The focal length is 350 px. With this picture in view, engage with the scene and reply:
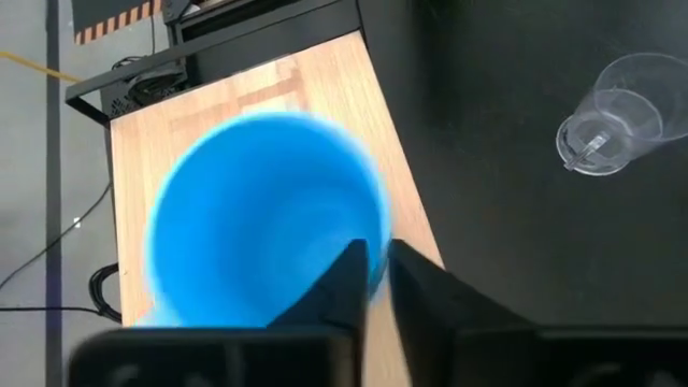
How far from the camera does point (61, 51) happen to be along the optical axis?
166.9cm

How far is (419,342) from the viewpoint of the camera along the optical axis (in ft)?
0.250

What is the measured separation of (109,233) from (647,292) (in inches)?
62.76

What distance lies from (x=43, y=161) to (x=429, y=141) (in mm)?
1824

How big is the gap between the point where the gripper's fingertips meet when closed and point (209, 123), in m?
0.189

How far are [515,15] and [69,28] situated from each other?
2.132m

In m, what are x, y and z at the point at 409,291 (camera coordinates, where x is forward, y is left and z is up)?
(0.082, -0.015, -0.022)

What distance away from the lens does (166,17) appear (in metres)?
0.457

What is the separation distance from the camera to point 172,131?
0.818 feet

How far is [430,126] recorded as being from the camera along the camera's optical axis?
37.2 centimetres

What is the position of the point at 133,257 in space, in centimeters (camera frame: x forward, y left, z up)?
(22.4, 13.8, -3.9)

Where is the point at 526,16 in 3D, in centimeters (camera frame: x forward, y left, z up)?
(38.4, -20.0, 20.1)

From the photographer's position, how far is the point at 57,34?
5.594ft

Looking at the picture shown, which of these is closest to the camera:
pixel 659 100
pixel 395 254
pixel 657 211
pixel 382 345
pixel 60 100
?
pixel 395 254

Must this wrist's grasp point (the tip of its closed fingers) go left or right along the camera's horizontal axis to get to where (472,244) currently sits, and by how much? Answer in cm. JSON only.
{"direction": "right", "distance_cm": 11.0}

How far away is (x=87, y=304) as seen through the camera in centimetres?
129.0

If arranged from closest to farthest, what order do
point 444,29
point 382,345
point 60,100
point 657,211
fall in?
point 382,345 → point 657,211 → point 444,29 → point 60,100

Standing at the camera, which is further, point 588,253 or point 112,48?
point 112,48

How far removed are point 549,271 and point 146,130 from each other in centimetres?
35.4

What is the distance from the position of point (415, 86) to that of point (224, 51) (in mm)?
256

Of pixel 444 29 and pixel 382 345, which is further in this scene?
pixel 444 29

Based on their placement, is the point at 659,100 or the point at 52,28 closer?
the point at 659,100

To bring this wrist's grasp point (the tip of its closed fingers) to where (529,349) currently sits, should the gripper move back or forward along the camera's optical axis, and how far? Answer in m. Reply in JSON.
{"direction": "back", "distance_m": 0.072}

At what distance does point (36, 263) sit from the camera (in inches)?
54.30

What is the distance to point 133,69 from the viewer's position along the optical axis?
0.229 m

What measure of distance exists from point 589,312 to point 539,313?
4.1cm

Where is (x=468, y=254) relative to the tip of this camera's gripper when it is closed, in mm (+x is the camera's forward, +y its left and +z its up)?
(221, -105, -35)
